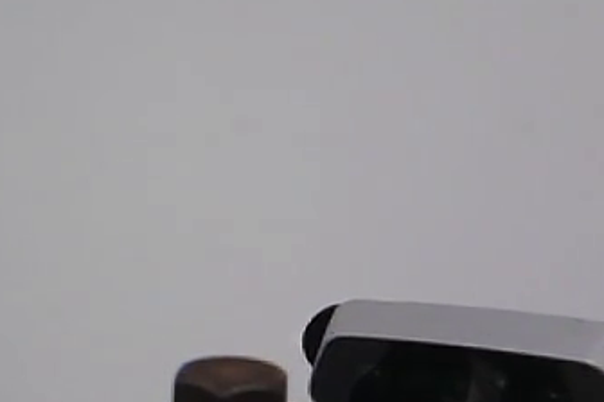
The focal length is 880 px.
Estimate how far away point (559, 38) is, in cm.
56.7
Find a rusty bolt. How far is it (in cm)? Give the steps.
Pixel: (227, 401)
Edge pixels: (173, 395), (286, 395)
Apparent size = 286 - 173 = 113 px
True size ≈ 1.4 cm
Distance = focal length × true size / apparent size = 880 × 1.4 / 113 = 10.9 cm
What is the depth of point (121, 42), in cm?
63.6
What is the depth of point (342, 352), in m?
0.223
